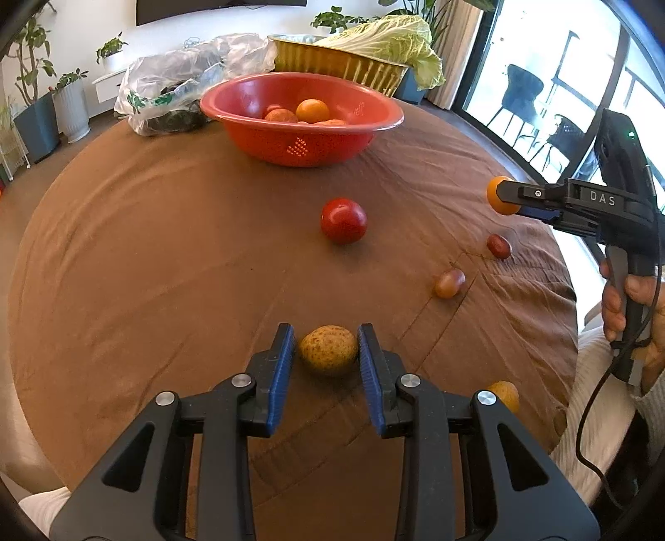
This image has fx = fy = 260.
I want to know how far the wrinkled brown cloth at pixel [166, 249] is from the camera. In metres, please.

It's about 0.149 m away.

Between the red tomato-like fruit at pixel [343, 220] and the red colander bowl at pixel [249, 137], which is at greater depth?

The more distant is the red colander bowl.

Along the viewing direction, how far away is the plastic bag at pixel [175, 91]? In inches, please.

Roughly 7.5 in from the viewpoint.

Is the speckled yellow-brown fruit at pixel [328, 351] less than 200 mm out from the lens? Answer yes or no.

Yes.

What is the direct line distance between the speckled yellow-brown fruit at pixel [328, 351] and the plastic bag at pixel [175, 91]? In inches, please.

Estimated: 11.2 in.

